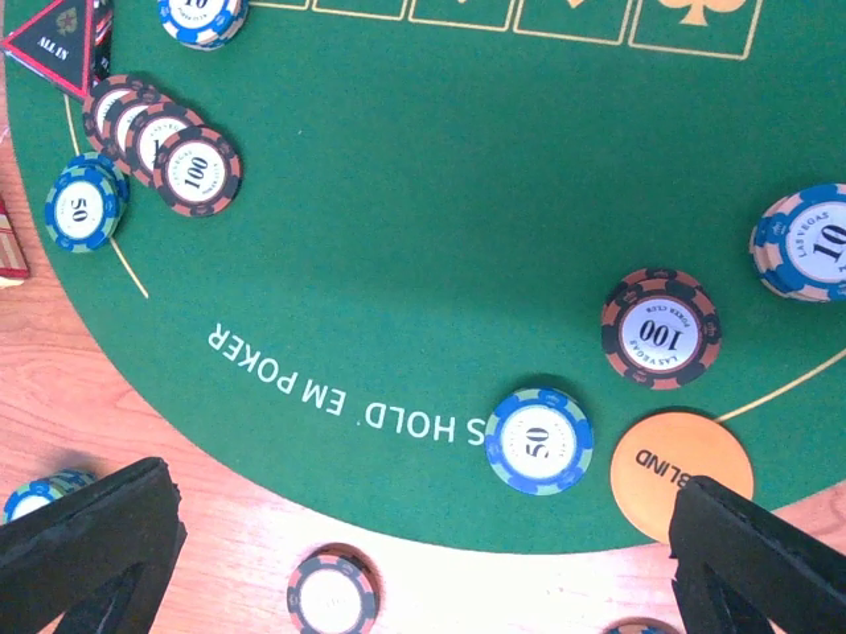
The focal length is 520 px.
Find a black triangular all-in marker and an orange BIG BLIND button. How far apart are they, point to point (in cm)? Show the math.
Black triangular all-in marker: at (62, 42), depth ~ 24.5 cm
Orange BIG BLIND button: at (670, 448), depth ~ 19.0 cm
Difference across the image ~ 31.9 cm
Depth difference = 24.5 - 19.0 = 5.5 cm
Distance = sqrt(difference across the image**2 + depth difference**2) = sqrt(31.9**2 + 5.5**2) = 32.4 cm
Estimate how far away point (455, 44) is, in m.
0.215
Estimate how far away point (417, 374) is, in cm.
21.5
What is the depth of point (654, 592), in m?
0.196
